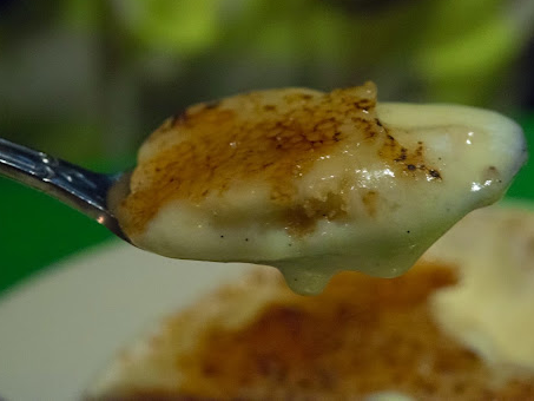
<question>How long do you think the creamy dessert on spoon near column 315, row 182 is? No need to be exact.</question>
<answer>50 mm</answer>
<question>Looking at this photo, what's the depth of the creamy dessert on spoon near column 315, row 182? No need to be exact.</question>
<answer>120 mm</answer>
